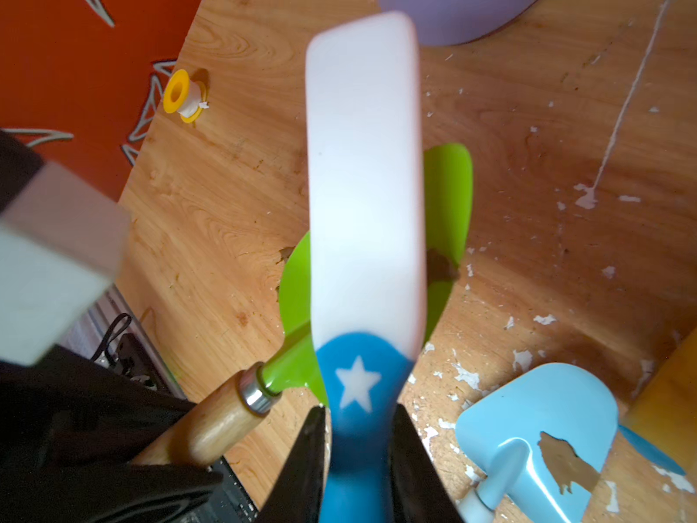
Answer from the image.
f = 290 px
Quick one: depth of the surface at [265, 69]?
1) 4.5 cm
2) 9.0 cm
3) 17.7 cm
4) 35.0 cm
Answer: 4
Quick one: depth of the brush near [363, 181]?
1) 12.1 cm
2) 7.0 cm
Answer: 2
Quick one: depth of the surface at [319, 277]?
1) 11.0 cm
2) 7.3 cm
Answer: 2
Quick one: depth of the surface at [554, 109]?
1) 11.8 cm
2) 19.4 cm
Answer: 2
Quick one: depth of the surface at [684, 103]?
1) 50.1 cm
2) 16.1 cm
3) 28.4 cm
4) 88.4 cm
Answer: 2
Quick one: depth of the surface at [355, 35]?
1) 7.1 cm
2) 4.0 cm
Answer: 1
